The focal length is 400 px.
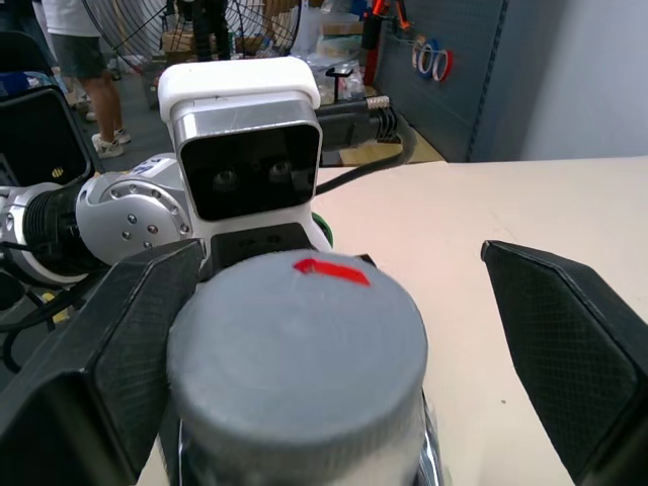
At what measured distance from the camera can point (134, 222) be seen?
0.22 metres

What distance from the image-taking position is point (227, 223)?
0.14 m

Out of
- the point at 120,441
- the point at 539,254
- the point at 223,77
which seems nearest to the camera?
the point at 120,441

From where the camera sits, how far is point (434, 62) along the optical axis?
1.07m

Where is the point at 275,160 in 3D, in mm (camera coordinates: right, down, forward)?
(-13, -24, 125)

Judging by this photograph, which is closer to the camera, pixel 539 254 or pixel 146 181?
pixel 539 254

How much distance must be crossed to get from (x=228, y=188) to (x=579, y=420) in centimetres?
10.7

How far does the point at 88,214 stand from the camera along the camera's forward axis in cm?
22.2

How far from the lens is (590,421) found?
0.06 m

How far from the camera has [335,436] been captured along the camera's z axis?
0.06 m

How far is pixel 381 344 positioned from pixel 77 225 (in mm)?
217

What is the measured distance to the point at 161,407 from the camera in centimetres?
6.9

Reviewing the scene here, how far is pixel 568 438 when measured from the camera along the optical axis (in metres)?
0.07

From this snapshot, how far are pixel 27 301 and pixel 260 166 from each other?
24.4 cm

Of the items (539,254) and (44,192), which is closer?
(539,254)

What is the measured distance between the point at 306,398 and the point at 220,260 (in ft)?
0.29

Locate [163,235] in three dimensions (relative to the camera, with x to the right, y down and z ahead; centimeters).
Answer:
(-8.4, -0.2, 22.0)

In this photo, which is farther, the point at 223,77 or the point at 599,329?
the point at 223,77

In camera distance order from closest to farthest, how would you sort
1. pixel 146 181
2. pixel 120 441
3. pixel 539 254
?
pixel 120 441, pixel 539 254, pixel 146 181

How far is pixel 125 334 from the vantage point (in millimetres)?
61

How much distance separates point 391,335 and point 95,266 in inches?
9.03

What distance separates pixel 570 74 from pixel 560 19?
0.12 meters

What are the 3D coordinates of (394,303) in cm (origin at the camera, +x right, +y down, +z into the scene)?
(1.5, 1.3, 8.2)
